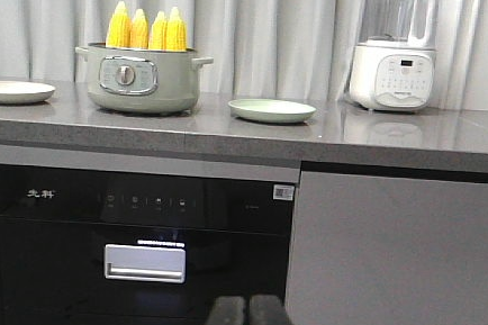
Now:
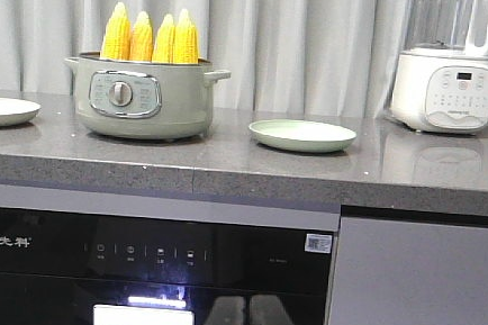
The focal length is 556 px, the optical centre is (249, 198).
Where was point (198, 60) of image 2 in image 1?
[186, 49]
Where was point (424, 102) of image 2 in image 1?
[374, 85]
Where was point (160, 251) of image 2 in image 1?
[158, 200]
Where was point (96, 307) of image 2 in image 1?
[106, 246]
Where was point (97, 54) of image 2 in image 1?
[103, 44]
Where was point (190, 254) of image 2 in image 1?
[182, 203]
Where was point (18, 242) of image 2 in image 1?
[44, 194]
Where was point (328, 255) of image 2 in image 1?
[291, 202]
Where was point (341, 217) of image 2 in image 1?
[301, 171]
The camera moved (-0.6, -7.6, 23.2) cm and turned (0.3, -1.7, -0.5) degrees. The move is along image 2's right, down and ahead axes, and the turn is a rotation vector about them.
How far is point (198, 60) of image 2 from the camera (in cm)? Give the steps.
In image 1: (186, 49)
Lens distortion: small
Corrected for the turn = (186, 49) rotated by (-0.3, 1.7, 0.5) degrees = (204, 52)
Parallax in y = 52 - 60 = -8 px, too small to triangulate
Estimated depth ≈ 105.2 cm
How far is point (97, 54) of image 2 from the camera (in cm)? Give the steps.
In image 1: (103, 44)
Lens distortion: small
Corrected for the turn = (103, 44) rotated by (-0.3, 1.7, 0.5) degrees = (122, 47)
Parallax in x = 122 - 97 = 25 px
Pixels from centre = 122 - 249 = -127 px
Depth = (focal length · move right - pixels from centre · move ahead) / parallax = (556 · (-0.6) - (-127) · 23.2) / 25 = (-333.6 - (-2946.4)) / 25 = 2612.8 / 25 = 104.5 cm
